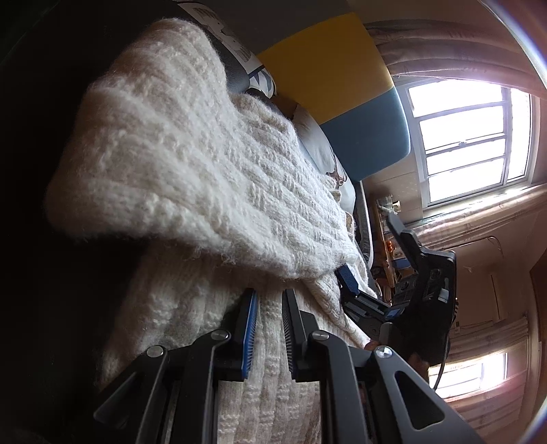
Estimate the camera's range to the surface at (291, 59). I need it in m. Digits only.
0.526

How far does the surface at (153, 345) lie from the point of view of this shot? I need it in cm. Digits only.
6.7

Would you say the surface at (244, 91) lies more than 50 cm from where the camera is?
No.

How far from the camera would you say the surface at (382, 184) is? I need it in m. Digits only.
1.258

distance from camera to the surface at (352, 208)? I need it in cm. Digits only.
85.1

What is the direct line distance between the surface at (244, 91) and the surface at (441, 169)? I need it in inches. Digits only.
63.6

